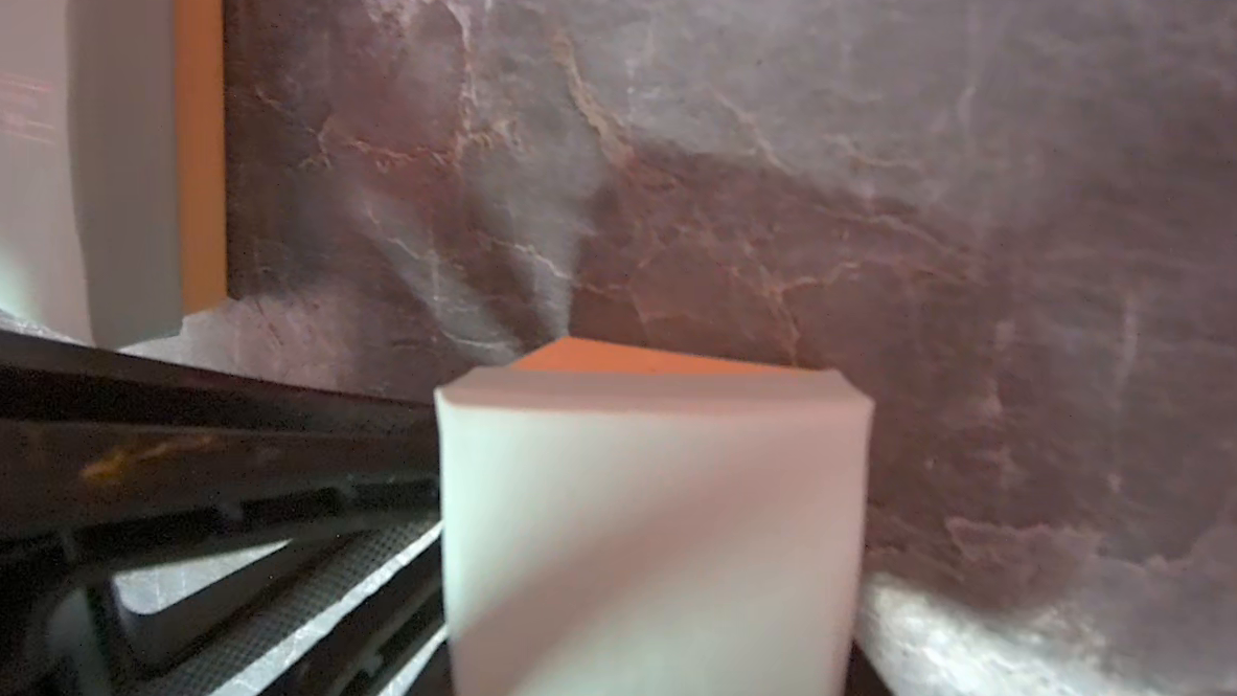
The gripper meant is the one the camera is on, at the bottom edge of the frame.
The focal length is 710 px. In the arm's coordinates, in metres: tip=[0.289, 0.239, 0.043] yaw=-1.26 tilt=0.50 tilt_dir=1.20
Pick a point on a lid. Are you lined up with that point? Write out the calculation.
Lid: at (655, 537)
Spot straight below the gripper: (637, 682)
Gap right in the image ≈ 0.006 m
Gap up in the image ≈ 0.026 m
Image right, in the arm's axes = (cos(yaw), sin(yaw)) = (cos(-1.26), sin(-1.26)) = (0.306, -0.952)
Image up, in the arm's axes = (-sin(yaw), cos(yaw)) = (0.952, 0.306)
Move = gap right × image right + gap up × image up = 0.006 × (0.306, -0.952) + 0.026 × (0.952, 0.306) = (0.027, 0.002) m
Goal = tip + move = (0.289, 0.239) + (0.027, 0.002) = (0.316, 0.241) m
Length of the move = √(0.027² + 0.002²) = 0.027 m
Lined up (within 0.02 m)? 0.027 ≥ 0.02, so no
